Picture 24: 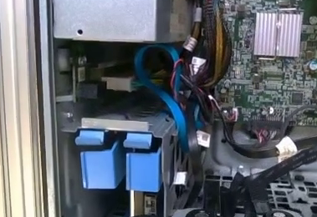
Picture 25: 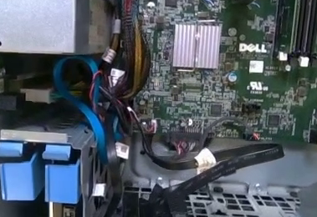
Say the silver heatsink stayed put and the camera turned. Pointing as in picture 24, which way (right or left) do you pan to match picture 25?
right
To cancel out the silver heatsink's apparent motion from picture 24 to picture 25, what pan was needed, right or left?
left
